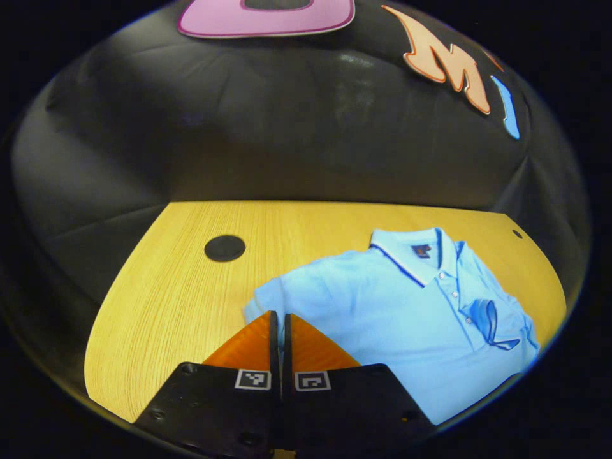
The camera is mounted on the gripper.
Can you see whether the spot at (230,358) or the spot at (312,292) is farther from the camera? spot at (312,292)
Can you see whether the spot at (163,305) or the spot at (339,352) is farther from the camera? spot at (163,305)
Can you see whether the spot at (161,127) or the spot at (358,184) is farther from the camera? spot at (358,184)
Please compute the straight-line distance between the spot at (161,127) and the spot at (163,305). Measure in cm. 27.0
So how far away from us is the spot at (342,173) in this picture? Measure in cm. 31.3
